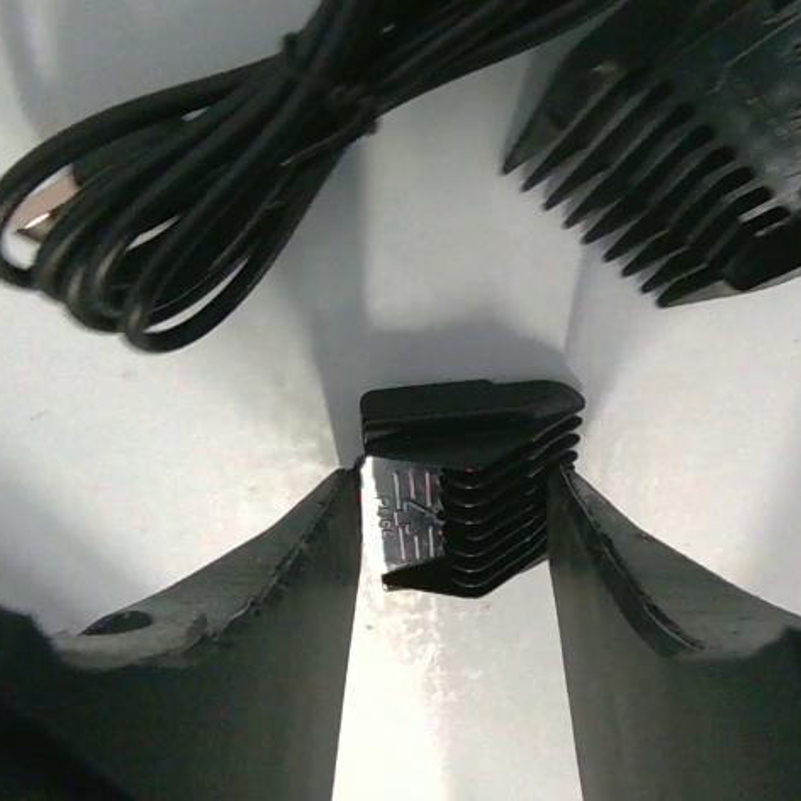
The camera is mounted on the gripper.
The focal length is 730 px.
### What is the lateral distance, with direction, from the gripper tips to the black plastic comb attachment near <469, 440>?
0.3 centimeters right

